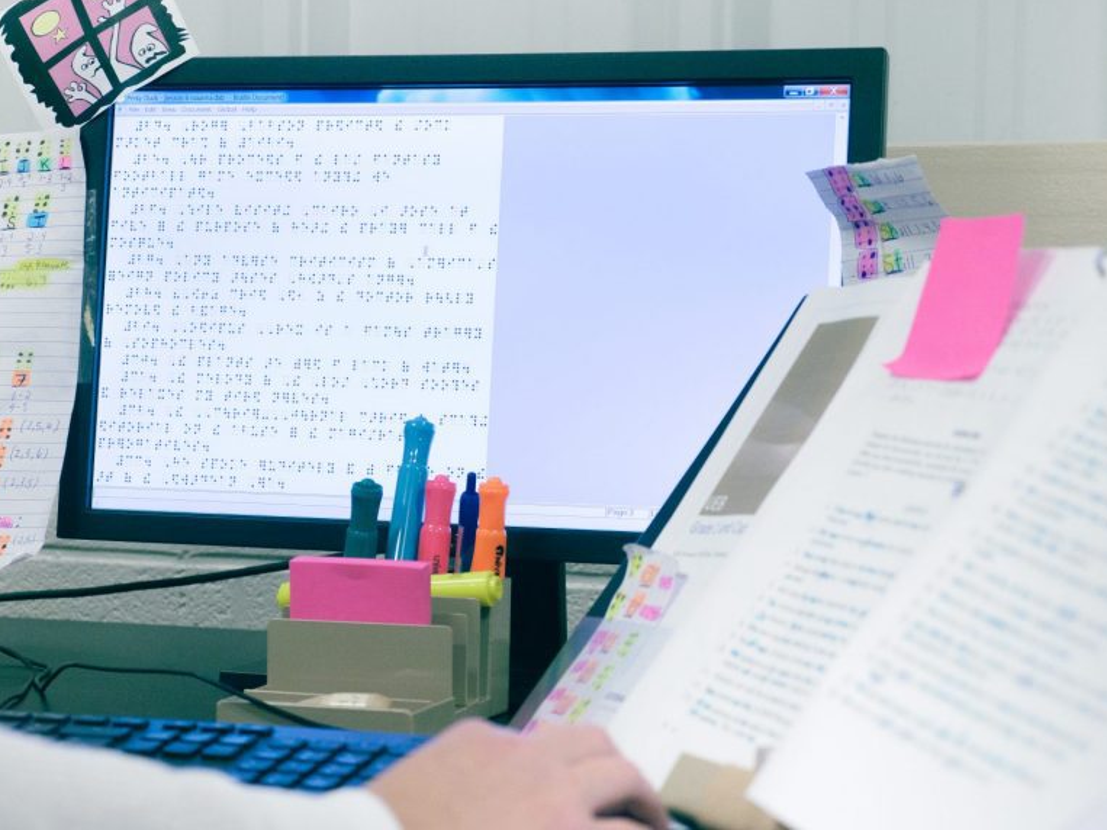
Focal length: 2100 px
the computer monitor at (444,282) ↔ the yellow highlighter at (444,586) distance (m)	0.2
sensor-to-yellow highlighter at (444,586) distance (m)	1.2
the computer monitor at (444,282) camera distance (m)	1.3
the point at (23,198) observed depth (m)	1.4
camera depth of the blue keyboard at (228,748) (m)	1.0
